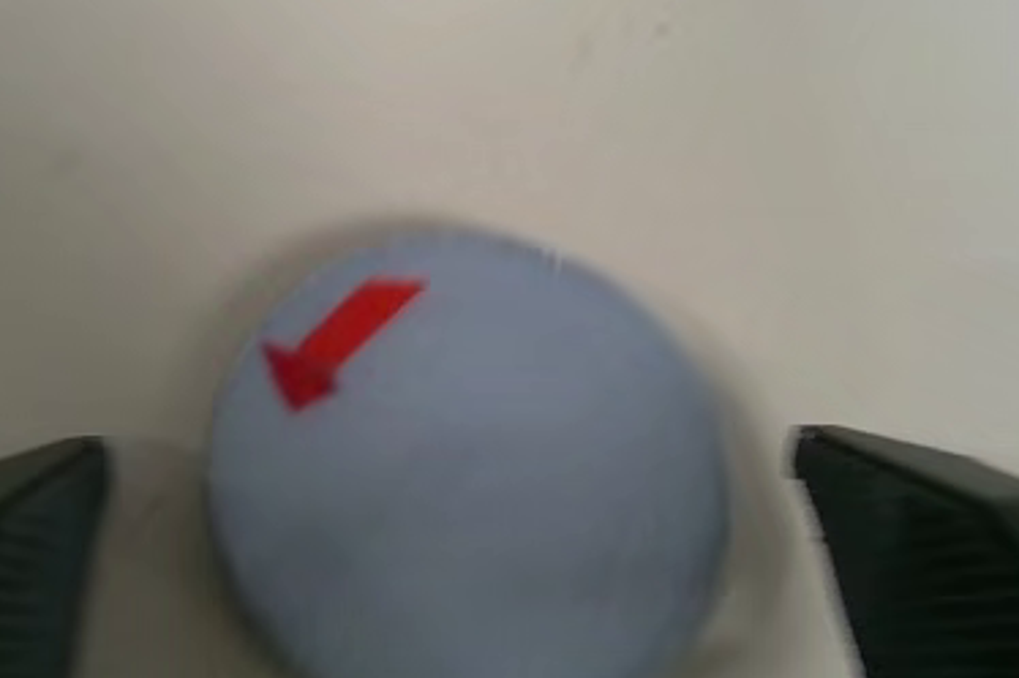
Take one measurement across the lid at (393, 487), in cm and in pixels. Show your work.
True size ≈ 4.8 cm
Endpoints: (208, 487), (728, 487)
Size in the image = 728 − 208 = 520 px
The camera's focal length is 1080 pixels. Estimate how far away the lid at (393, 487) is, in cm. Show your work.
Distance = focal length × true size ÷ size in the image = 1080 × 4.8 ÷ 520 = 10.0 cm
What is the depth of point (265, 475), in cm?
9.6
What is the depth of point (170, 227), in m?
0.115
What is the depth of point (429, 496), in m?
0.094
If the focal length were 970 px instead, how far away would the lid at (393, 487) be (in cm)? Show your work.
Distance = focal length × true size ÷ size in the image = 970 × 4.8 ÷ 520 = 9.0 cm
